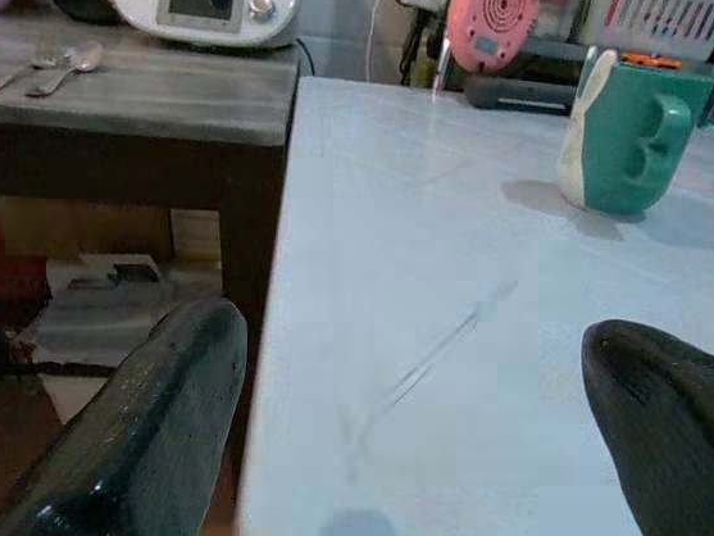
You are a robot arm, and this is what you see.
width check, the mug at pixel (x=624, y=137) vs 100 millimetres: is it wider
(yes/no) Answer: no
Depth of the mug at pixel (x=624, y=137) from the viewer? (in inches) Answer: 13.1 inches
